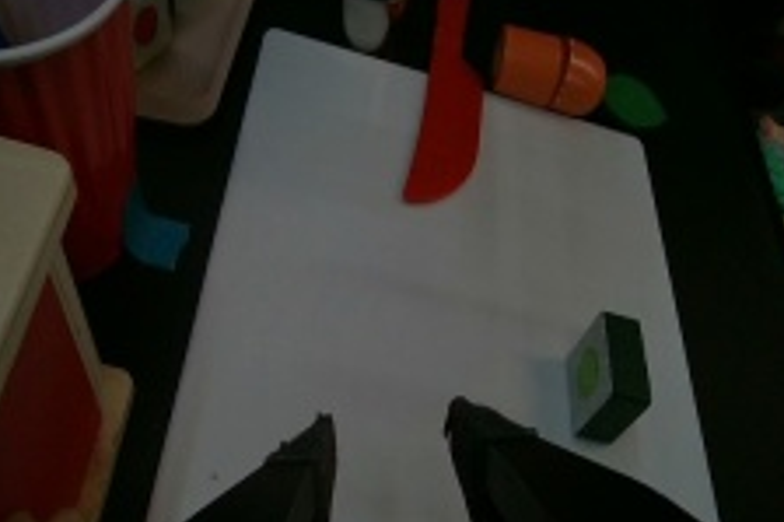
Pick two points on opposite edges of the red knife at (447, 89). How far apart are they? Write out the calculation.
True size ≈ 3.5 cm
Edge pixels: (428, 86), (480, 95)
Size in the image = √((480 − 428)² + (95 − 86)²) = 53 px
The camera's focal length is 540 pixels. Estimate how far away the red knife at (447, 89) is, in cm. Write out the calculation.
Distance from the camera = focal length × true size / size in the image = 540 × 3.5 / 53 = 35.7 cm
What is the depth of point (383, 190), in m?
0.313
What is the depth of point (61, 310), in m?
0.172
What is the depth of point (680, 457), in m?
0.278
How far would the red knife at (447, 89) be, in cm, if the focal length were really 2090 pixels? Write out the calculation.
Distance from the camera = focal length × true size / size in the image = 2090 × 3.5 / 53 = 138.0 cm
